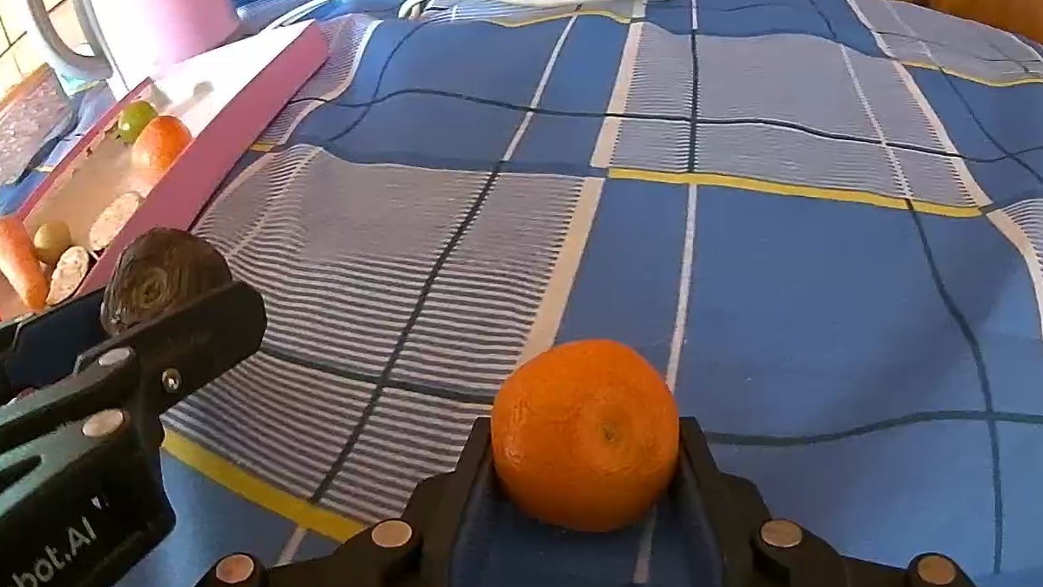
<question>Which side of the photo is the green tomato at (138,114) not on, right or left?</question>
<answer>right</answer>
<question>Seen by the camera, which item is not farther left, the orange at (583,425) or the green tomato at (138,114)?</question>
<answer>the orange</answer>
